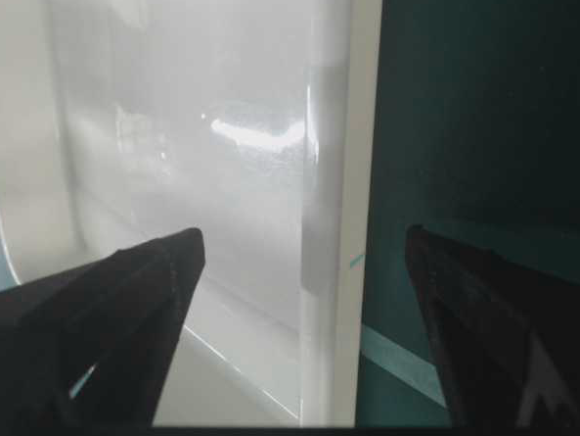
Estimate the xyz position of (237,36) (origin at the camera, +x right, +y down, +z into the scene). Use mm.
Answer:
(-17, -59, 208)

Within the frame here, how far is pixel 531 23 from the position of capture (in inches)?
5.16

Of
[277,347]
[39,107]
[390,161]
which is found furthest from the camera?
[39,107]

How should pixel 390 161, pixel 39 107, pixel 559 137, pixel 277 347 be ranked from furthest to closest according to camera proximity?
pixel 39 107 > pixel 277 347 > pixel 390 161 > pixel 559 137

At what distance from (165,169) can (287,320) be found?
0.09 meters

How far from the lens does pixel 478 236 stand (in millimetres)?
154

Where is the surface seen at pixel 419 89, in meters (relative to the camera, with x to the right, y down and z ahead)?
(0.032, -0.031, 0.157)

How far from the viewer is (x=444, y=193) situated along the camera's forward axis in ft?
0.52

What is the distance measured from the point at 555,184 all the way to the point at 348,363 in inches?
3.37

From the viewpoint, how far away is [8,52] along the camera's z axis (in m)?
0.33

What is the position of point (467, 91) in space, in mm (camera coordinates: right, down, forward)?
(41, -29, 147)

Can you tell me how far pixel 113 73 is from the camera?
0.932 ft

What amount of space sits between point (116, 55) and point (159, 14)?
4.5 centimetres

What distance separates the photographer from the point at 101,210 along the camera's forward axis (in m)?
0.34

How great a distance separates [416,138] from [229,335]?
0.441 feet

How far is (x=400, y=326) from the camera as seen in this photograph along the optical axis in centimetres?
18.4

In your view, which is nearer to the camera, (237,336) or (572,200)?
(572,200)

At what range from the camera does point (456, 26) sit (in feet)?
0.48

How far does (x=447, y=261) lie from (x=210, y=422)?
157mm

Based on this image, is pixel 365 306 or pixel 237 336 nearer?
pixel 365 306

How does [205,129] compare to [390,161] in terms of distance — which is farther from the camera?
[205,129]

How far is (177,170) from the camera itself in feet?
0.85

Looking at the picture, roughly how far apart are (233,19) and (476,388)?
0.14 m
